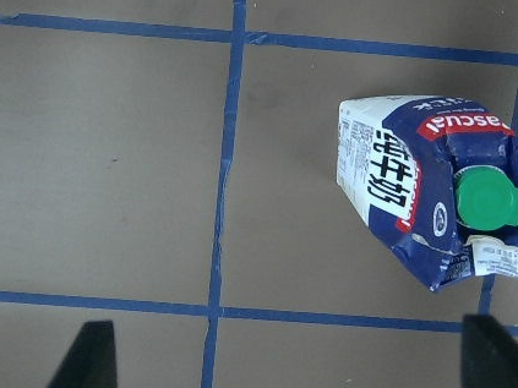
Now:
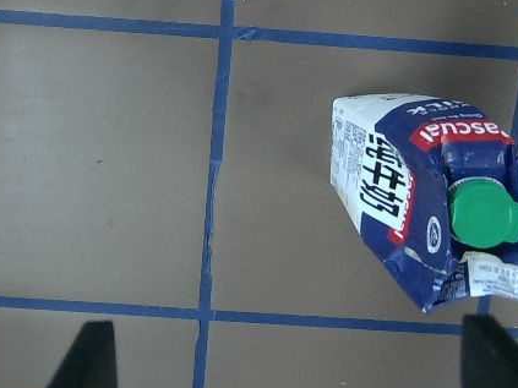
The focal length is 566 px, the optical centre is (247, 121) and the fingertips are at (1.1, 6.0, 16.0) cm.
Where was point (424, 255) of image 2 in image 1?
[431, 239]
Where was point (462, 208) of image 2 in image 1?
[466, 193]
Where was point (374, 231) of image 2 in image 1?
[381, 222]
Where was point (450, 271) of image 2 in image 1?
[456, 251]
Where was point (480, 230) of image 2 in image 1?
[484, 214]
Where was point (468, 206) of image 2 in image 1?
[472, 191]
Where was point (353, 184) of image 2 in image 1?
[360, 179]
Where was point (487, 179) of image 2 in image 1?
[490, 167]
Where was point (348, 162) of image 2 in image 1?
[355, 159]
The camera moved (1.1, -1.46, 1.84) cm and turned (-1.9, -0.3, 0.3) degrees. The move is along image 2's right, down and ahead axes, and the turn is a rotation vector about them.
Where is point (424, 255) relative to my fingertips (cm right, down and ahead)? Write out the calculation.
Same point in image 1: (431, 239)
Lens distortion: small
Corrected for the turn = (431, 239) rotated by (1.9, 0.3, -0.3) degrees = (434, 219)
Parallax in y = 219 - 255 = -36 px
Pixels from centre = 219 - 121 = 98 px
Depth = (focal length × move down - pixels from centre × move ahead) / parallax = (566 × (-1.46) - 98 × 1.84) / (-36) = (-826.36 - 180.32) / (-36) = -1006.68 / (-36) = 28.0 cm
Right of the camera = (x - centre x) × depth / focal length = (424 - 247) × 28.0 / 566 = 8.8 cm
Down from the camera = (y - centre y) × depth / focal length = (255 - 121) × 28.0 / 566 = 6.6 cm
From the fingertips = (right, down, depth) - fingertips = (8.8, 6.6, 28.0) - (1.1, 6.0, 16.0) = (7.7, 0.6, 12.0) cm
Is that point where the fingertips would close? no
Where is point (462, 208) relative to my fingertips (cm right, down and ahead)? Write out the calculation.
Same point in image 1: (466, 193)
Lens distortion: small
Corrected for the turn = (466, 193) rotated by (1.9, 0.3, -0.3) degrees = (469, 173)
Parallax in y = 173 - 208 = -35 px
Pixels from centre = 173 - 121 = 52 px
Depth = (focal length × move down - pixels from centre × move ahead) / parallax = (566 × (-1.46) - 52 × 1.84) / (-35) = (-826.36 - 95.68) / (-35) = -922.04 / (-35) = 26.3 cm
Right of the camera = (x - centre x) × depth / focal length = (462 - 247) × 26.3 / 566 = 10.0 cm
Down from the camera = (y - centre y) × depth / focal length = (208 - 121) × 26.3 / 566 = 4.0 cm
From the fingertips = (right, down, depth) - fingertips = (10.0, 4.0, 26.3) - (1.1, 6.0, 16.0) = (8.9, -2.0, 10.3) cm
Is that point where the fingertips would close? no
